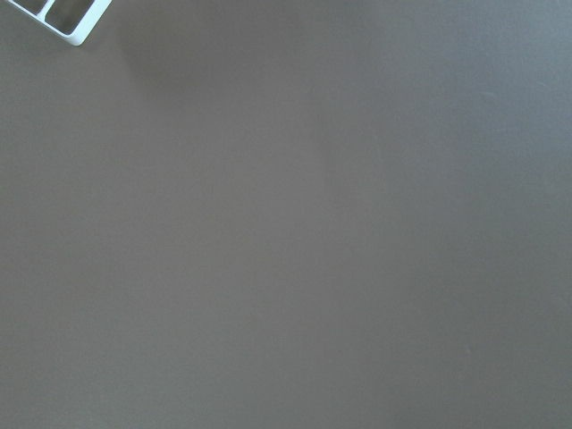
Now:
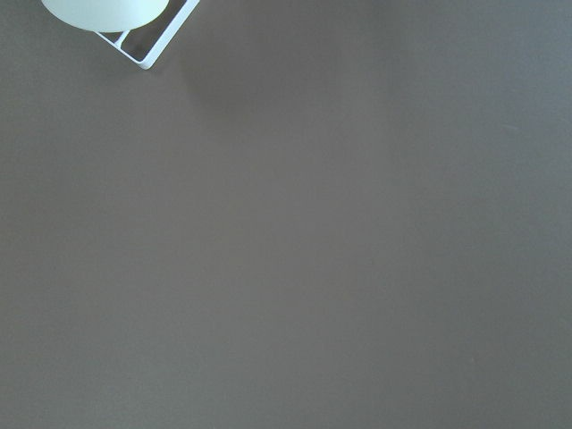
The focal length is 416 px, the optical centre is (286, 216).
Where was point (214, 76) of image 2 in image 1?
[158, 50]
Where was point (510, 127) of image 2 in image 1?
[488, 94]
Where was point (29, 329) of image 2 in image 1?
out of view
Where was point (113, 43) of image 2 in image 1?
[35, 15]
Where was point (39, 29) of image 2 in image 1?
out of view
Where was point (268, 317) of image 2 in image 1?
[239, 323]
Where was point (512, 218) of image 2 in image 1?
[498, 192]
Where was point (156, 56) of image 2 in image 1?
[89, 30]
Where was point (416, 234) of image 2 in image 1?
[397, 216]
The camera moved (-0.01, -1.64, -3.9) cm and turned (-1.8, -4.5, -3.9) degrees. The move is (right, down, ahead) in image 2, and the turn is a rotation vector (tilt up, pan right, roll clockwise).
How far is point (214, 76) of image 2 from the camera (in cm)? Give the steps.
Same point in image 1: (158, 50)
Lens distortion: small
With the camera's turn undone = (158, 50) rotated by (1.8, 4.5, 3.9) degrees = (203, 31)
Disparity in y = 31 - 76 = -45 px
Pixels from centre = 31 - 216 = -185 px
Depth = (focal length * move down - pixels from centre * move ahead) / disparity = (416 * (-1.64) - (-185) * (-3.9)) / (-45) = (-682.24 - 721.5) / (-45) = -1403.74 / (-45) = 31.2 cm
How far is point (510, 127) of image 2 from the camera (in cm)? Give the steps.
Same point in image 1: (488, 94)
Lens distortion: small
With the camera's turn undone = (488, 94) rotated by (1.8, 4.5, 3.9) degrees = (541, 90)
Disparity in y = 90 - 127 = -37 px
Pixels from centre = 90 - 216 = -126 px
Depth = (focal length * move down - pixels from centre * move ahead) / disparity = (416 * (-1.64) - (-126) * (-3.9)) / (-37) = (-682.24 - 491.4) / (-37) = -1173.64 / (-37) = 31.7 cm
